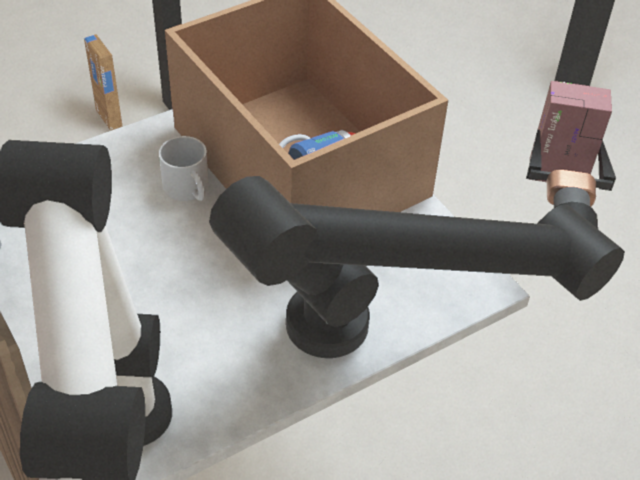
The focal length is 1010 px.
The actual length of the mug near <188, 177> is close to 0.1 m.
